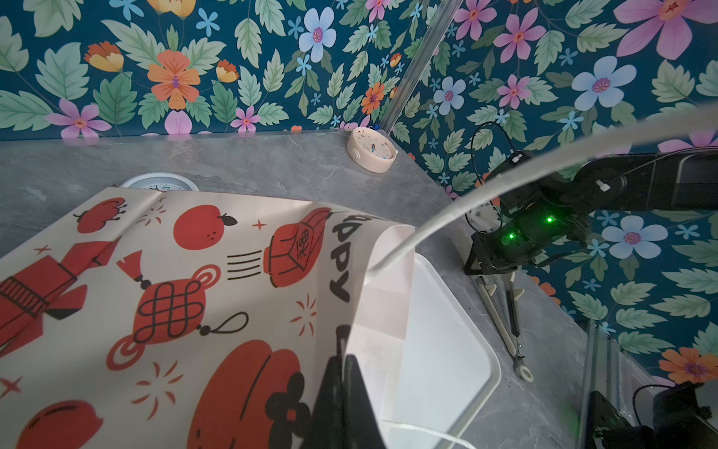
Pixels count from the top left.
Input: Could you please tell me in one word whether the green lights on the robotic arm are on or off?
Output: On
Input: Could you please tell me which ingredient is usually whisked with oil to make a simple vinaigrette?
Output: Vinegar
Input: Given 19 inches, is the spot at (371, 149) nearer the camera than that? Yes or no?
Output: No
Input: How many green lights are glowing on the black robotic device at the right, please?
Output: There are two glowing green lights.
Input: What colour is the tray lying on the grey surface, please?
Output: White
